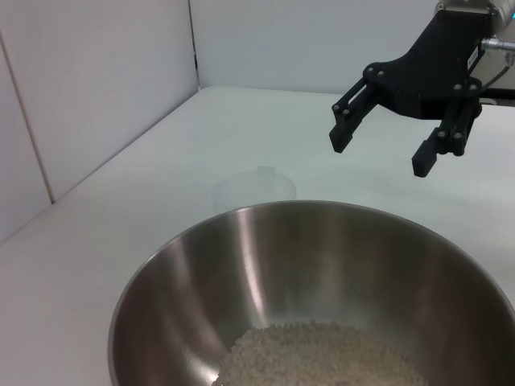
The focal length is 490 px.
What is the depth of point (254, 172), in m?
0.595
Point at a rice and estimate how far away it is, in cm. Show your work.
Position in the image: (299, 354)
Endpoints: (228, 354), (400, 354)
Apparent size = 400 - 228 = 172 px
Physical size ~ 12.1 cm
Depth = focal length * physical size / apparent size = 490 * 12.1 / 172 = 34.5 cm
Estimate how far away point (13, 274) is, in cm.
45.8
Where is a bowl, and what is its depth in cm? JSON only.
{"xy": [261, 265], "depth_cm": 38.0}
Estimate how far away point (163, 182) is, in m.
0.587
